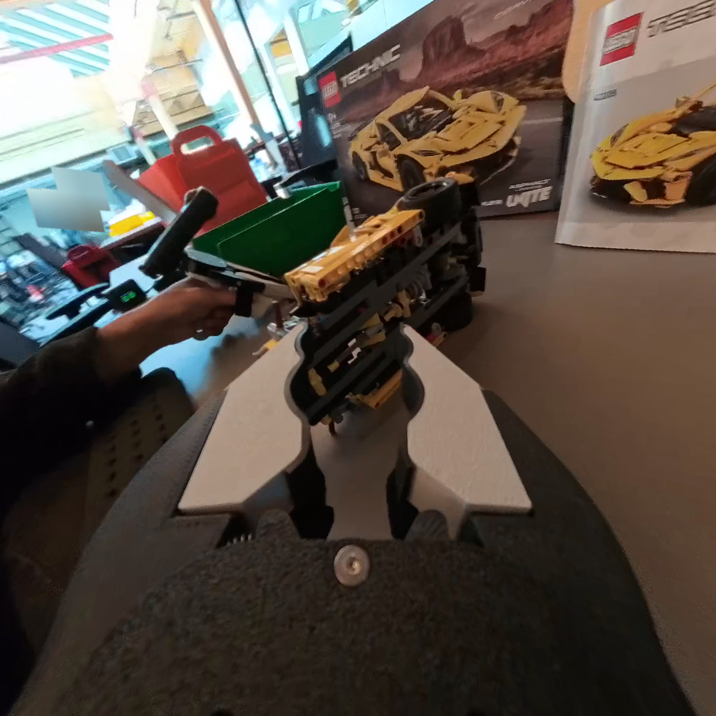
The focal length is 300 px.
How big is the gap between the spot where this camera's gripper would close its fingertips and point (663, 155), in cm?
32.4

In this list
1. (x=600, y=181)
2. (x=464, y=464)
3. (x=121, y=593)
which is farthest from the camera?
(x=600, y=181)

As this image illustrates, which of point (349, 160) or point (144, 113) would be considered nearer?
point (349, 160)

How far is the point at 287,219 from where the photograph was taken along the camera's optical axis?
1.838 feet

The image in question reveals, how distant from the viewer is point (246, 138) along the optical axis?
4.805 metres

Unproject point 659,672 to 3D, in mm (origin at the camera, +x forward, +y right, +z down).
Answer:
(42, 42, 44)

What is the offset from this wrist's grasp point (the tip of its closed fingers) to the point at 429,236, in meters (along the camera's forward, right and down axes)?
(0.082, 0.056, -0.079)

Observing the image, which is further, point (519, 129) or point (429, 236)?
point (519, 129)

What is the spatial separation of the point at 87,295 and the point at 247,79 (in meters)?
5.723

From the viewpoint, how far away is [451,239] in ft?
0.837

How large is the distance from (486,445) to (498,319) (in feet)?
0.795

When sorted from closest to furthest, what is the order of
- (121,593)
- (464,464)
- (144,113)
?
(121,593) → (464,464) → (144,113)

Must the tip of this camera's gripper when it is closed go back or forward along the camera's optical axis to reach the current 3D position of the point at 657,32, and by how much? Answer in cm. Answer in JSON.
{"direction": "forward", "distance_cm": 8.1}

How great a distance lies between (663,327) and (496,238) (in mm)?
248

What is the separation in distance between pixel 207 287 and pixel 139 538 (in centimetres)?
39.8

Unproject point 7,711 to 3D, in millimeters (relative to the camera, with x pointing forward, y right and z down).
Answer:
(207, -242, 244)

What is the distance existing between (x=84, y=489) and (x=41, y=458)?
0.334 ft

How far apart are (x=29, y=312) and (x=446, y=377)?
229.95 inches

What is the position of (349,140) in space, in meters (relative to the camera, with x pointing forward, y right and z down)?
(0.547, -0.015, -0.397)

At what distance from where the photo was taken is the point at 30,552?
25.1cm

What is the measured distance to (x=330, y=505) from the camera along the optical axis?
197mm

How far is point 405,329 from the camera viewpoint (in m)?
0.128

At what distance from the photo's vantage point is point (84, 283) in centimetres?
241.5

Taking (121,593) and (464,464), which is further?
(464,464)

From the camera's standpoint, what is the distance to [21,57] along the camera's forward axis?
12.590ft

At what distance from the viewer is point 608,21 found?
0.820ft

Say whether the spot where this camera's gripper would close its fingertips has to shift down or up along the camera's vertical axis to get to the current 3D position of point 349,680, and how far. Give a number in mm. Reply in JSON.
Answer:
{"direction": "down", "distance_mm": 57}
